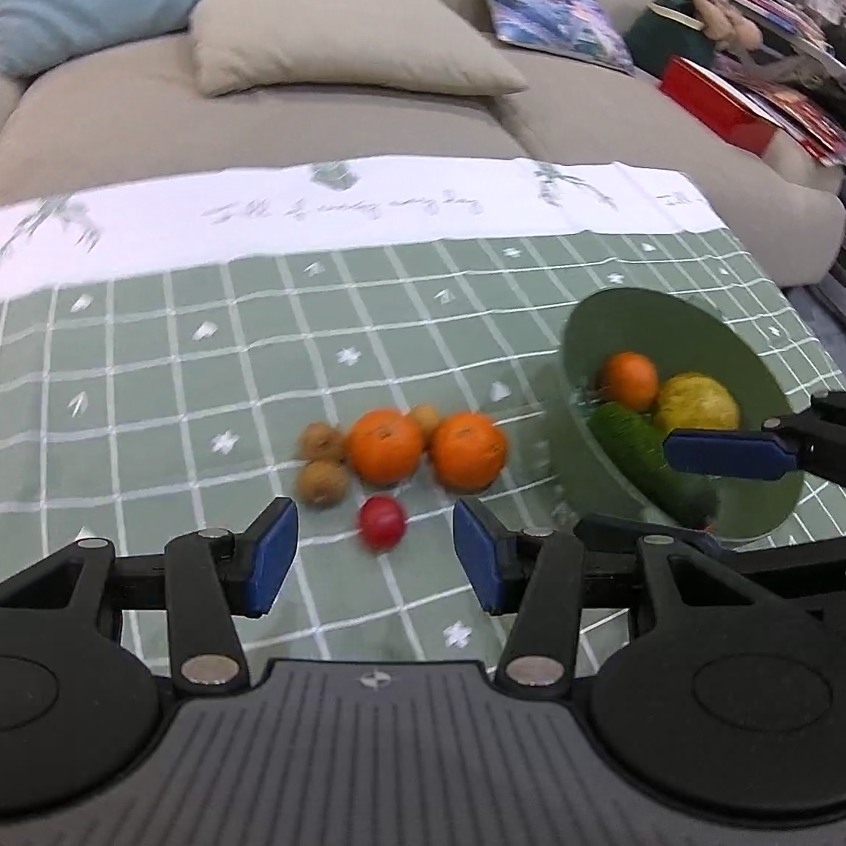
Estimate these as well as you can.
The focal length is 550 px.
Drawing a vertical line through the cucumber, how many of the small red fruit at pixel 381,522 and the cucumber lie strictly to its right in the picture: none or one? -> none
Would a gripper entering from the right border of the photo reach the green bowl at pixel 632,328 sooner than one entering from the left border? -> yes
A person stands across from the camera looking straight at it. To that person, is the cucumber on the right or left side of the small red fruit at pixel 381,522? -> left
